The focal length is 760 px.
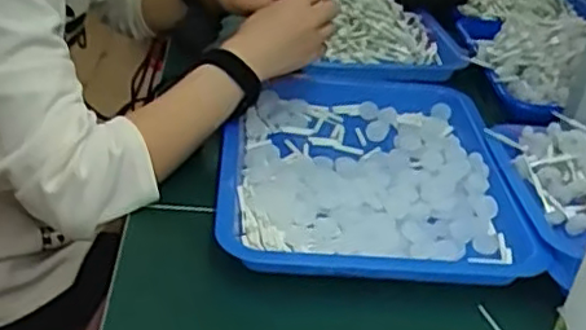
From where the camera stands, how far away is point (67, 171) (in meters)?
0.597

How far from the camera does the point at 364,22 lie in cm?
102.1

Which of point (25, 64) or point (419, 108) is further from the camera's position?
point (419, 108)

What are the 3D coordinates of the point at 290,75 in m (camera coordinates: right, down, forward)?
(-0.003, -0.093, 0.798)

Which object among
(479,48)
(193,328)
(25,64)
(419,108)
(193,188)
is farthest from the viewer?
(479,48)

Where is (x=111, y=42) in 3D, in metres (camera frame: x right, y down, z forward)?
(-0.488, -0.331, 2.042)

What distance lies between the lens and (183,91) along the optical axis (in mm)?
677

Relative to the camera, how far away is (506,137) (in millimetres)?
746

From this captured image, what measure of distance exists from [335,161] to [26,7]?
320 mm

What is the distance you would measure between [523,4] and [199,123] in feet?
2.113

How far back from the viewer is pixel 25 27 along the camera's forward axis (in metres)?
0.576

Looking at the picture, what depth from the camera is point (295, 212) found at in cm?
65.3

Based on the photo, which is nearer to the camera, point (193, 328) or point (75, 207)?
point (75, 207)

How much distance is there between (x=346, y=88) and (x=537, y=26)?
10.35 inches

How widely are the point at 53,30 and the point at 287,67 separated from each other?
0.242 metres

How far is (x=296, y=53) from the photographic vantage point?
0.748 metres

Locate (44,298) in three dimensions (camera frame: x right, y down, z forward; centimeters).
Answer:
(-27.0, 14.5, 81.2)

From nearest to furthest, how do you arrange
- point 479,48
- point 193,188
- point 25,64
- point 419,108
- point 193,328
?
point 25,64 < point 193,188 < point 193,328 < point 419,108 < point 479,48

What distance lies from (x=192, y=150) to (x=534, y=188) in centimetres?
31.2

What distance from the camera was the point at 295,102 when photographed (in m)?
0.821

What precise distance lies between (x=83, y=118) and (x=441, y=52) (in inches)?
20.88

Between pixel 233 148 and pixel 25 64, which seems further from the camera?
pixel 233 148

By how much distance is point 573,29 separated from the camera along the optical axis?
91.7cm
